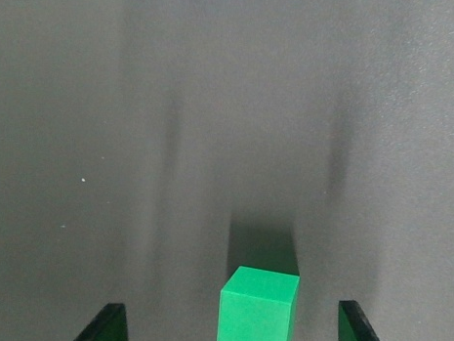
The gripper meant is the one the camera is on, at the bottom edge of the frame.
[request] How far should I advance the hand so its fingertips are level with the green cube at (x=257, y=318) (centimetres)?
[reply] 1.5 cm.
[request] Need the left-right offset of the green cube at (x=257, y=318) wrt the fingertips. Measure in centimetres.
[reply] Right: 1.0 cm.
